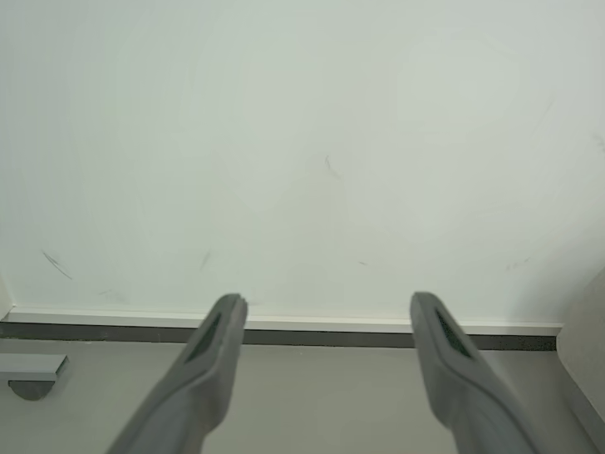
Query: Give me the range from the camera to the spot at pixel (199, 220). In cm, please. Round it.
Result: About 71 centimetres.
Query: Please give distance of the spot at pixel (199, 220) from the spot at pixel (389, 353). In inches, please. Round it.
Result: About 18 inches.
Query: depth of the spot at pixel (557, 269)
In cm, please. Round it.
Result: About 75 centimetres.
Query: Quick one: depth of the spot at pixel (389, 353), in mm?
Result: About 797 millimetres.
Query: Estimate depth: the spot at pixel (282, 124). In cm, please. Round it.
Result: About 64 centimetres.
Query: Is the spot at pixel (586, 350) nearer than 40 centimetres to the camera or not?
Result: No.
